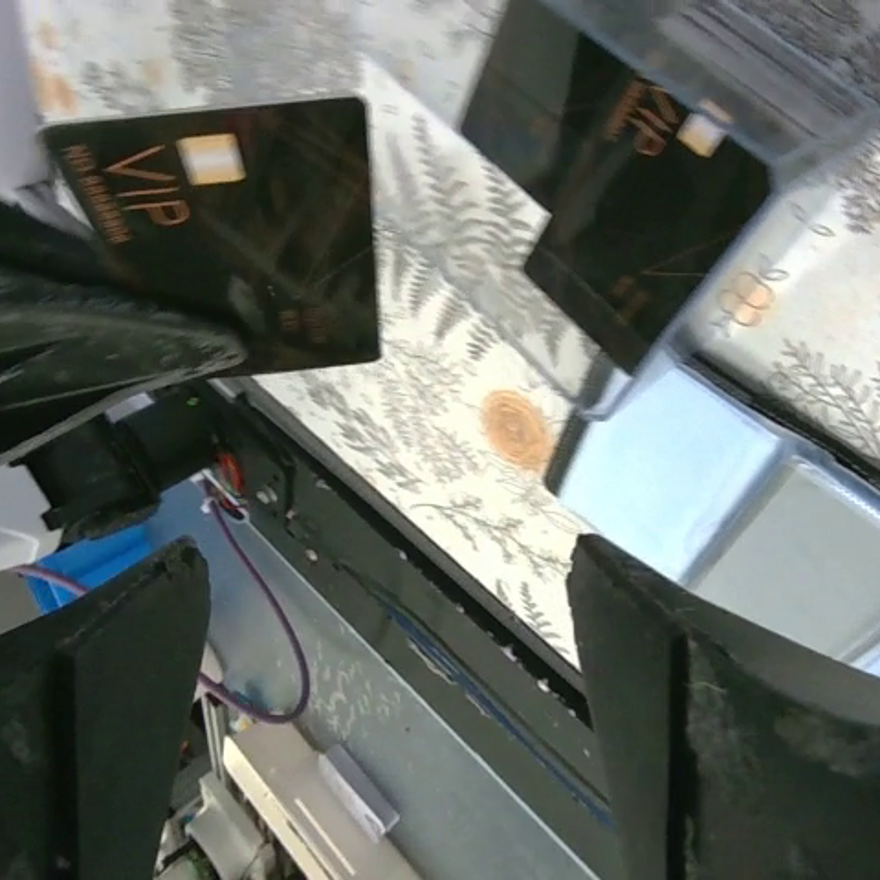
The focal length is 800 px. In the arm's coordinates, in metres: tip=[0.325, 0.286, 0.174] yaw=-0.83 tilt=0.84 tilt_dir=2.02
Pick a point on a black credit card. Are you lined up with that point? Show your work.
Black credit card: at (220, 193)
Going straight down, the gripper lands at: (795, 273)
Offset right in the picture ≈ -0.046 m
Offset up in the picture ≈ 0.055 m
Picture right, in the arm's axes = (cos(yaw), sin(yaw)) = (cos(-0.83), sin(-0.83)) = (0.675, -0.738)
Picture up, in the arm's axes = (-sin(yaw), cos(yaw)) = (0.738, 0.675)
Move = offset right · picture right + offset up · picture up = -0.046 · (0.675, -0.738) + 0.055 · (0.738, 0.675) = (0.010, 0.071) m
Goal = tip + move = (0.325, 0.286) + (0.010, 0.071) = (0.335, 0.357) m
Distance to move = √(0.010² + 0.071²) = 0.072 m
Lined up (within 0.02 m)? 0.072 ≥ 0.02, so no
